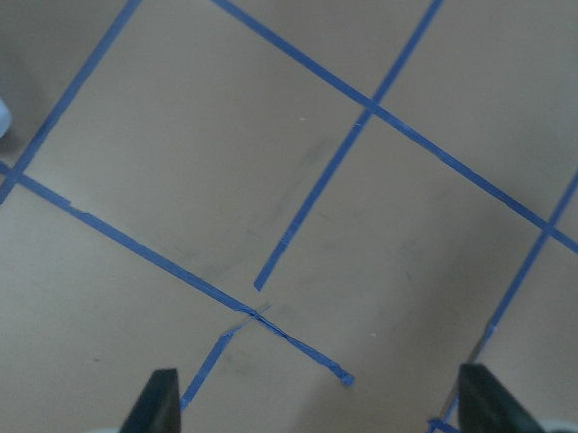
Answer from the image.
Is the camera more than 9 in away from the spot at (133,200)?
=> Yes.
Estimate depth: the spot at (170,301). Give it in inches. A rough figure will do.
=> 17 in.
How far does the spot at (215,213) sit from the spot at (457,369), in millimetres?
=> 301 mm.
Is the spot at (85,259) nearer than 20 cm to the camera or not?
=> No.
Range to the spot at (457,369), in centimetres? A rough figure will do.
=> 49 cm.
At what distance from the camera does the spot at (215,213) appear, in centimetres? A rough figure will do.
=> 44 cm.
